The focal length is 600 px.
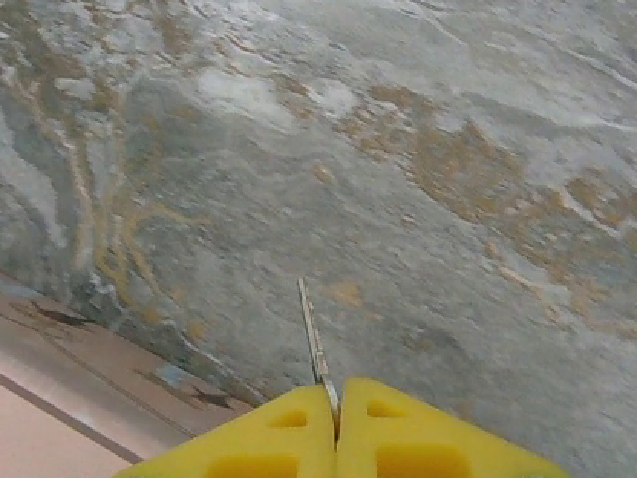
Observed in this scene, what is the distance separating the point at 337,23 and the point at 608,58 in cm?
9.0

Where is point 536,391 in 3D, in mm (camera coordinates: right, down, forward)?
(61, 43, 170)

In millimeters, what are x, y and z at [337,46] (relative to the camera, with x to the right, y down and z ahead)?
(7, -66, 201)

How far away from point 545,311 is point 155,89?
0.485ft

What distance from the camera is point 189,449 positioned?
0.07 metres

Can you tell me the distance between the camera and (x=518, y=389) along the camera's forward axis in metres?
0.17

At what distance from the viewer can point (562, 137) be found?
183 mm

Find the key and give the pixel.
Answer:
(313,334)

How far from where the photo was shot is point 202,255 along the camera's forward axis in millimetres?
193

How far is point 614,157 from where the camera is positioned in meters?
0.18

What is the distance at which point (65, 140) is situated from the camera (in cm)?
21.0

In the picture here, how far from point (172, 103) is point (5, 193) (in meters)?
0.07

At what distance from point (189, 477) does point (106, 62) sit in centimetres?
18.3

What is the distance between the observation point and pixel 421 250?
0.18 metres

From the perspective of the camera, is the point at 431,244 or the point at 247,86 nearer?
the point at 431,244

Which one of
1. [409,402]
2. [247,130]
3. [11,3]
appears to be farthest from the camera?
[11,3]

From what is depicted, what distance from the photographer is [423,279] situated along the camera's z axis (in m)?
0.18

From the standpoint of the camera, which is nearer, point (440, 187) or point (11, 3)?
point (440, 187)
